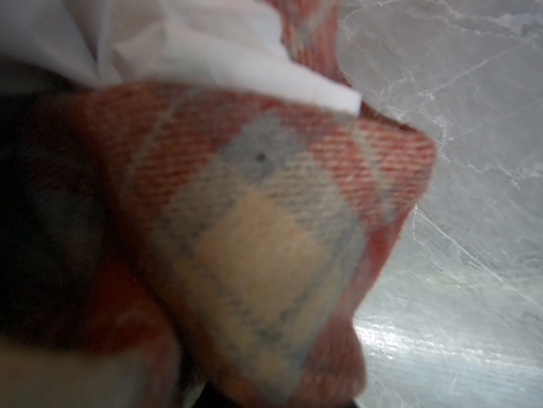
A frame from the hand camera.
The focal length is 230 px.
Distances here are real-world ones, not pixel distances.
How far apart, point to point, are the point at (509, 204) and the point at (390, 289)?
Answer:
Close to 8.7 centimetres.
Give the depth of the point at (448, 95) relative to the camera.
Answer:
I'd say 14.1 centimetres.
From where this photo was taken, how far away is the point at (509, 204)?
Answer:
Estimated at 13.9 centimetres.
What's the depth of the point at (390, 289) in this frame?
Answer:
Approximately 16.2 centimetres.
i need the depth for the point at (406, 354)
Answer:
About 16.4 centimetres.
What's the as-the-crow-flies distance from the point at (426, 214) to the point at (483, 215)?
Answer:
About 3.2 centimetres, straight-line.
Not the pixel distance, the real one: how far is the point at (492, 139) from the point at (448, 95)?
Answer:
Around 3.6 centimetres, point to point.
How far away from the viewer does the point at (483, 215) sit?
Answer:
Approximately 14.3 centimetres.
